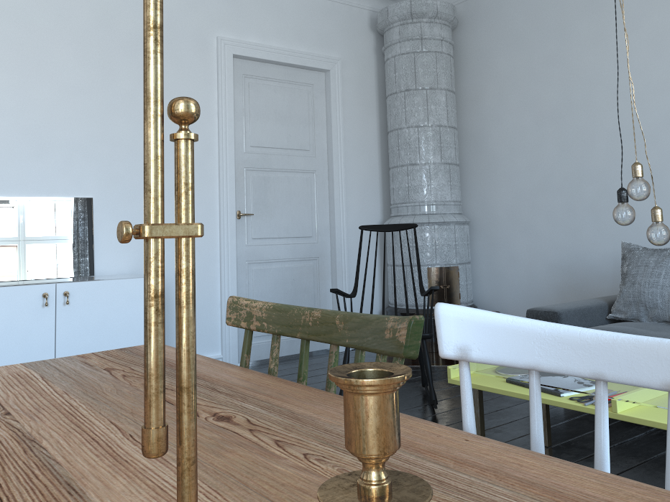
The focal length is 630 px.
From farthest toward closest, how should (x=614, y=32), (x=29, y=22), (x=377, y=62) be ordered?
(x=377, y=62) → (x=614, y=32) → (x=29, y=22)

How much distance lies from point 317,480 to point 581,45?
469 cm

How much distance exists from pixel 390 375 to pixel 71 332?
3.62 meters

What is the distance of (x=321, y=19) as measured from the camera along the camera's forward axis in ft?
17.1

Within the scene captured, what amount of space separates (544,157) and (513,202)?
1.51 ft

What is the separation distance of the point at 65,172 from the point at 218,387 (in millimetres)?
3525

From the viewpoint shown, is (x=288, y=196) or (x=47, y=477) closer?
(x=47, y=477)

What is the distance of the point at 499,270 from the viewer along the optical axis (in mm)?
5279

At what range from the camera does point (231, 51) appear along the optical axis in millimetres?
4681

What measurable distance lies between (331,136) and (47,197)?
2.29m

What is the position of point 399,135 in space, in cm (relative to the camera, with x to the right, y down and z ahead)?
(54, -97, 525)

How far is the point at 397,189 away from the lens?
17.4 feet

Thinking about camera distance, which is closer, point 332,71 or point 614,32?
point 614,32

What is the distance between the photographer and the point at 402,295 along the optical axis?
5.24m

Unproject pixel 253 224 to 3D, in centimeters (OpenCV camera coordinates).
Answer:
(-63, -21, 490)

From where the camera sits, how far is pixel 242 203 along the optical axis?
191 inches

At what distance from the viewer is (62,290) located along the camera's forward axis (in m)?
3.50

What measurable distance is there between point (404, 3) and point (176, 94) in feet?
6.80

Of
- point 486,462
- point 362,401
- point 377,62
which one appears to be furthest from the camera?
point 377,62

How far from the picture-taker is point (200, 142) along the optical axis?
180 inches

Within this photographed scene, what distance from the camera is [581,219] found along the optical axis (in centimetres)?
465

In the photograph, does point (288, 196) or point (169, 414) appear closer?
point (169, 414)

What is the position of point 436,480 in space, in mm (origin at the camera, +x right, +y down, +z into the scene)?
(85, 192, 560)
